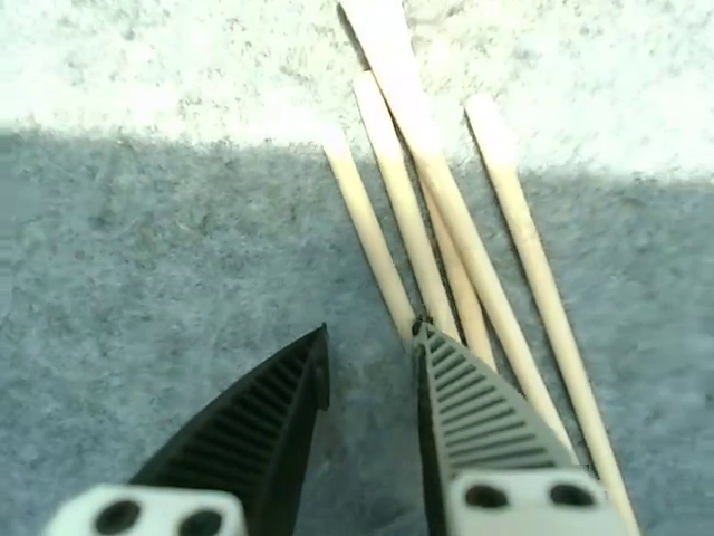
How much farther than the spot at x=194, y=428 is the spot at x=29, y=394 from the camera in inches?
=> roughly 1.7 inches
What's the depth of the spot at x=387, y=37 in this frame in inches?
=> roughly 4.2 inches
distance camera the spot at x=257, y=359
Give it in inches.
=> roughly 5.2 inches
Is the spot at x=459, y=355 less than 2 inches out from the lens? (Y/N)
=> N
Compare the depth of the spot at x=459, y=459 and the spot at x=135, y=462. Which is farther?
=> the spot at x=135, y=462
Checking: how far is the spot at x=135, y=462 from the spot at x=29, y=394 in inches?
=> roughly 1.3 inches
